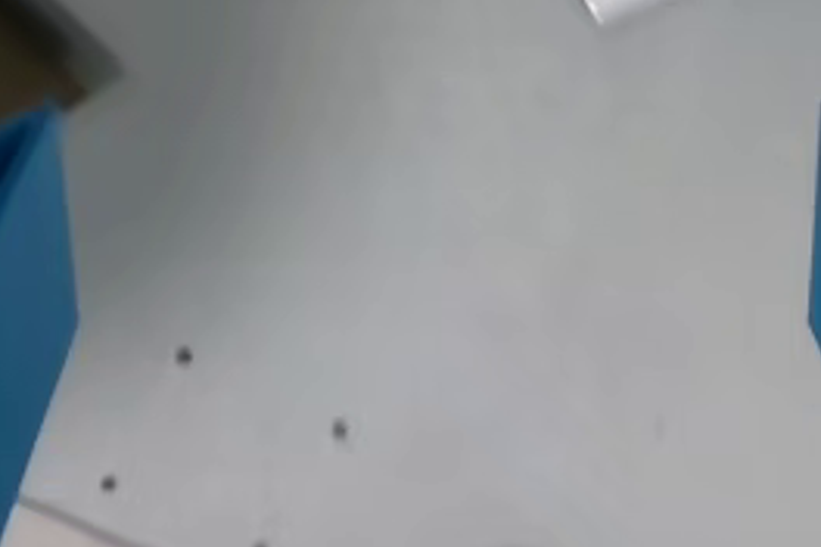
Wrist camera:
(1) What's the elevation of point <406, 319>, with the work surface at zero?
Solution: It's 0.000 m up.
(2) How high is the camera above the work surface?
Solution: The camera is at 0.326 m.
